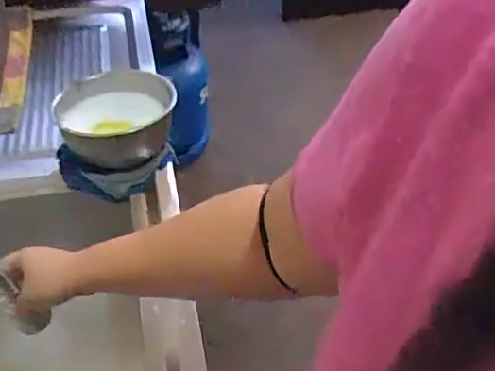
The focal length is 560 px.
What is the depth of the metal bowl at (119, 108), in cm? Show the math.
Edges: (52, 105), (175, 105)
Real span ≈ 19.3 cm
Span in the image = 175 - 52 = 123 px
Depth = focal length × real span / span in the image = 560 × 19.3 / 123 = 87.9 cm
